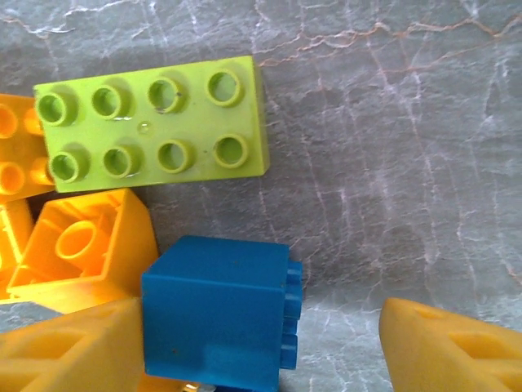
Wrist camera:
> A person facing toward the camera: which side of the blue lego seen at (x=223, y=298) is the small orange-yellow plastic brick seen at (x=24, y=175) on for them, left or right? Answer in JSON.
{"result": "right"}
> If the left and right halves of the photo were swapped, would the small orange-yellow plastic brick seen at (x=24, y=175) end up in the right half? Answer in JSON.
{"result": "yes"}
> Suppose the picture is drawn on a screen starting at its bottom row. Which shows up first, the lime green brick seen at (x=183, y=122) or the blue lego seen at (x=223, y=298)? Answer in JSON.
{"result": "the blue lego"}
